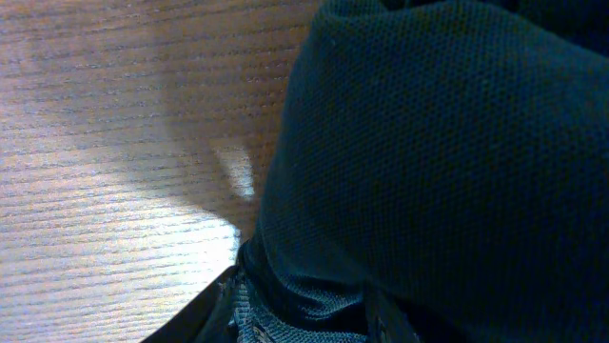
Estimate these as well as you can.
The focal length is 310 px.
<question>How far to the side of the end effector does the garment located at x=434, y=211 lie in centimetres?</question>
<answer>2.7 to the right</answer>
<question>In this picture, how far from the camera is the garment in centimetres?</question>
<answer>6.2</answer>
